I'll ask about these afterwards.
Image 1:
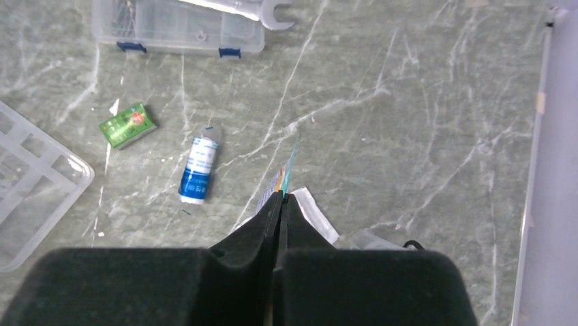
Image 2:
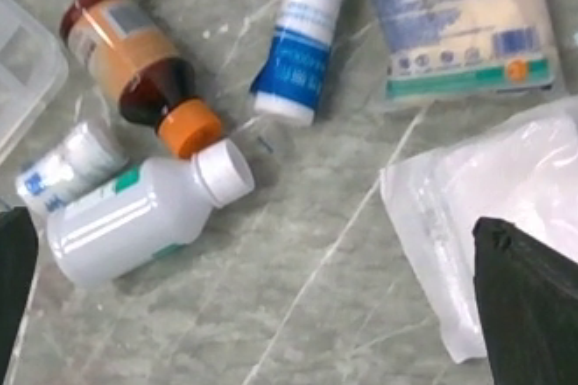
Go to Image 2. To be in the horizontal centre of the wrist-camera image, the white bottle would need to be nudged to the right.
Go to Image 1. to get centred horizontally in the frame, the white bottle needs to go right.
